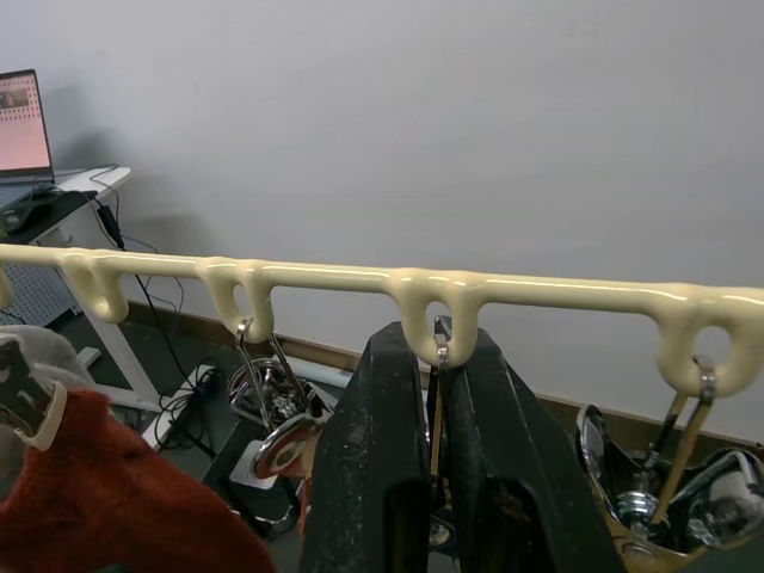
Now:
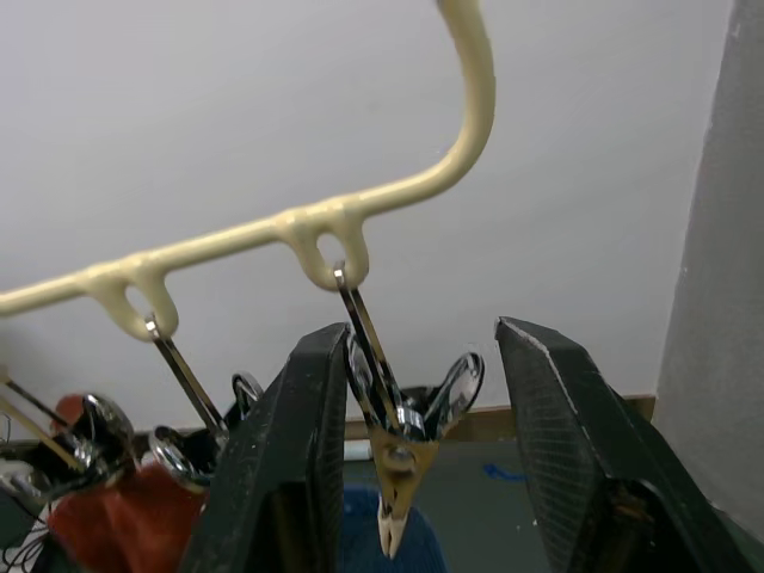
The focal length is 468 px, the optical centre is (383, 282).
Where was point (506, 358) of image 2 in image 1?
on the gripper
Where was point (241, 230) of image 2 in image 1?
moved
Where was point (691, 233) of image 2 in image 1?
out of view
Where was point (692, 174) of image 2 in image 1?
out of view
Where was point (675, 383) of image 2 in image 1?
out of view
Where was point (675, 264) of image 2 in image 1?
out of view
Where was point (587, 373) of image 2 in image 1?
on the gripper
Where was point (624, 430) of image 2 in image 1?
on the gripper
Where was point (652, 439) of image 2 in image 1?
on the gripper
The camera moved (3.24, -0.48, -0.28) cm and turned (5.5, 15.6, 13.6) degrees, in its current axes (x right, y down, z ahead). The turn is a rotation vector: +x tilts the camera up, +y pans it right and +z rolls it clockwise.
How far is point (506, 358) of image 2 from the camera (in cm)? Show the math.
Match in image 1: it moves with the camera, so can't triangulate
Depth: about 10.2 cm
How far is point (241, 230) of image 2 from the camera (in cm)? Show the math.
Match in image 1: it moved, so can't triangulate
Depth: about 12.4 cm
